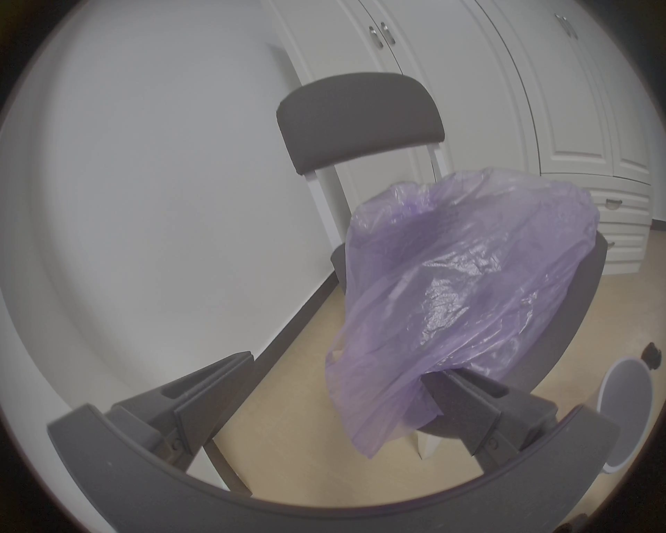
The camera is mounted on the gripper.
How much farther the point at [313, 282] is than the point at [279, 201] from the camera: 15.8 cm.
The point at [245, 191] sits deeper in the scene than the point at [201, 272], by 13.0 cm.
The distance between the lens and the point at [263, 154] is 68.8 cm.
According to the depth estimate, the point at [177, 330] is 42.8 cm from the camera.
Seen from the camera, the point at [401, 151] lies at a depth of 57.1 cm.
